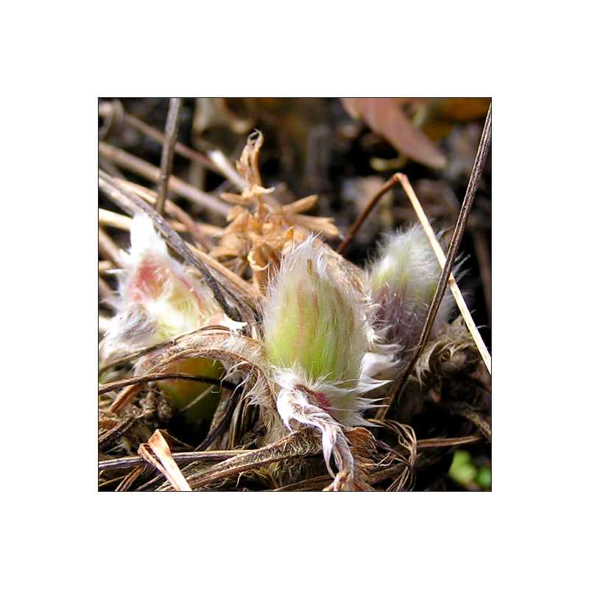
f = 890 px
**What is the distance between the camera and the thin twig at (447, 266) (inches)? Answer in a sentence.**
The thin twig at (447, 266) lies at roughly 5.2 in from the camera.

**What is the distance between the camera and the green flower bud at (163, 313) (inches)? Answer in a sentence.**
The green flower bud at (163, 313) lies at roughly 5.4 in from the camera.

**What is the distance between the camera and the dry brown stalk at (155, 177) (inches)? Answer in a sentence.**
The dry brown stalk at (155, 177) lies at roughly 8.0 in from the camera.

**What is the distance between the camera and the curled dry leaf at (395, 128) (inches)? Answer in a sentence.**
The curled dry leaf at (395, 128) lies at roughly 7.9 in from the camera.

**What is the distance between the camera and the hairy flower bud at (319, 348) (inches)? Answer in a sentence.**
The hairy flower bud at (319, 348) lies at roughly 4.7 in from the camera.

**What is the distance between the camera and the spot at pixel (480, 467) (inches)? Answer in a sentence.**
The spot at pixel (480, 467) lies at roughly 6.5 in from the camera.

